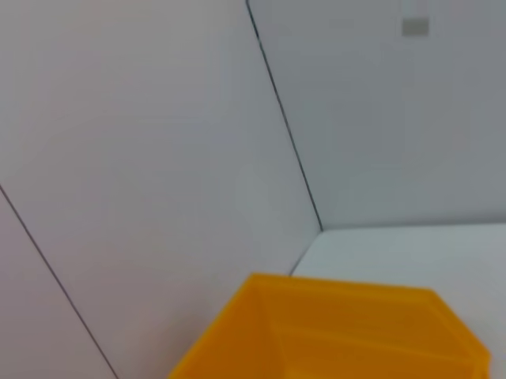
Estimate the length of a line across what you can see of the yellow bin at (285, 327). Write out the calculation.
Physical size: about 21.5 cm
Edge pixels: (209, 326), (466, 326)
Size in the image = 466 - 209 = 257 px
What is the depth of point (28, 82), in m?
0.395
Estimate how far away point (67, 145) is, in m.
0.421
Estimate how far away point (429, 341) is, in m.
0.398
